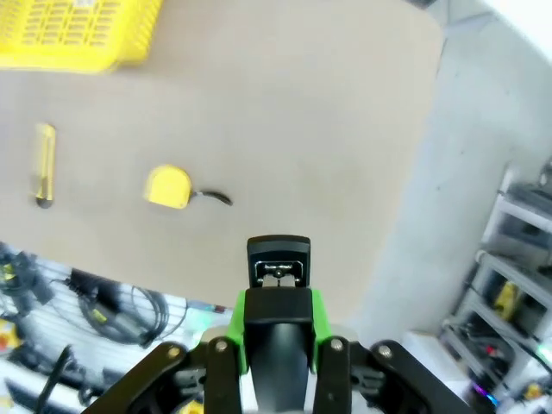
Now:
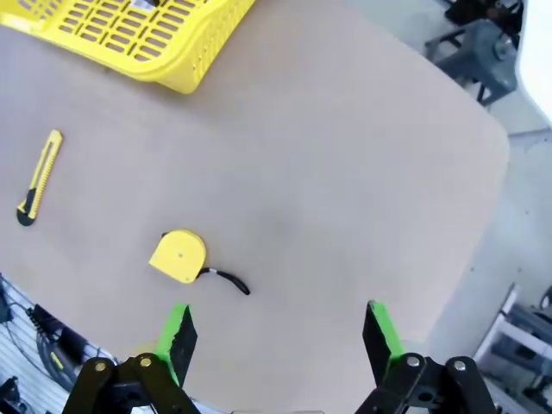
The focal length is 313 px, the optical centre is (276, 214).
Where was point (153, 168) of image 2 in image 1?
[132, 128]
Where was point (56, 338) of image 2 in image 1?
[94, 296]
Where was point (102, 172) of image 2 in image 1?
[93, 143]
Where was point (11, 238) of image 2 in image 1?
[36, 222]
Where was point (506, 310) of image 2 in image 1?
[504, 190]
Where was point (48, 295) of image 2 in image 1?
[78, 255]
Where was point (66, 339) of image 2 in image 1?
[103, 295]
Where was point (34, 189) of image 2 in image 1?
[45, 177]
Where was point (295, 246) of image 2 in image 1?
[258, 156]
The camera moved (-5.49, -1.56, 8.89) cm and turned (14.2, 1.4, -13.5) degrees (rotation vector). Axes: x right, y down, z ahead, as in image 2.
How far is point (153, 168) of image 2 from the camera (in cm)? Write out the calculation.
In image 1: (132, 128)
Lens distortion: too large to triangulate
Depth ~ 36.5 cm
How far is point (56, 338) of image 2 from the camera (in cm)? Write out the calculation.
In image 1: (94, 296)
Lens distortion: too large to triangulate
Depth ~ 48.4 cm
